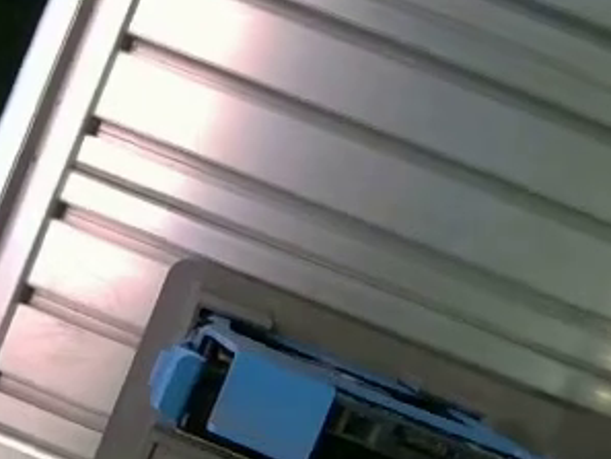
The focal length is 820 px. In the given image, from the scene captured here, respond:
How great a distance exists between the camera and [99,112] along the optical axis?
0.352 meters

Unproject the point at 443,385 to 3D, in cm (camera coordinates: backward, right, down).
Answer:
(-35.6, 5.8, 6.7)

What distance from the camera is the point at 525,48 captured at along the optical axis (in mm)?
368

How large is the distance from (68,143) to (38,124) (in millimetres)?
16

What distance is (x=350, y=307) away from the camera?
0.358 metres

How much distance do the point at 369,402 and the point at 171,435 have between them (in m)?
0.140

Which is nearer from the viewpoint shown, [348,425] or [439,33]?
[348,425]

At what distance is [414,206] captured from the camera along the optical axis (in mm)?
362

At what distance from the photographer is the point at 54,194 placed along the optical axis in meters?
0.350

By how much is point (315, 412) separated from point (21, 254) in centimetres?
19.8

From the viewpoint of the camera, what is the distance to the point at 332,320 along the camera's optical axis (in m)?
0.352

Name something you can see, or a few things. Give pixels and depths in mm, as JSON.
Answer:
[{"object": "blue plastic carrier", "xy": [266, 402], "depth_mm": 198}]

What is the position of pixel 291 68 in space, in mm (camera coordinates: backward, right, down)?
(-360, -7, -70)

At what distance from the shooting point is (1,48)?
1.128 m

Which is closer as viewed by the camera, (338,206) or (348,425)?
(348,425)

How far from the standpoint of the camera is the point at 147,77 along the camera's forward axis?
35.5cm

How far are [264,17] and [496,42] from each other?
10.3 cm
